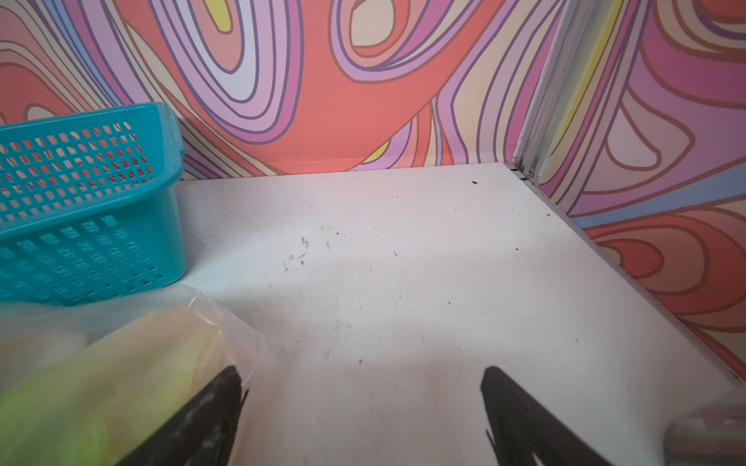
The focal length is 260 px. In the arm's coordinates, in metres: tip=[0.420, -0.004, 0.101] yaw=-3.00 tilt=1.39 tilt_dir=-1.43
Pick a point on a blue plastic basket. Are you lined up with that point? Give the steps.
Blue plastic basket: pixel (91, 243)
Where the gripper would land, going straight down: (362, 464)
Gap right in the picture ≈ -0.197 m
Gap up in the picture ≈ 0.101 m
Picture right, in the arm's axes = (cos(yaw), sin(yaw)) = (cos(-3.00), sin(-3.00)) = (-0.990, -0.141)
Picture up, in the arm's axes = (-sin(yaw), cos(yaw)) = (0.141, -0.990)
Move = gap right × picture right + gap up × picture up = -0.197 × (-0.990, -0.141) + 0.101 × (0.141, -0.990) = (0.209, -0.072) m
New position = tip + move = (0.420, -0.004) + (0.209, -0.072) = (0.629, -0.076) m
Distance to move = √(0.209² + (-0.072)²) = 0.221 m
Lined up (within 0.02 m)? 0.221 ≥ 0.02, so no
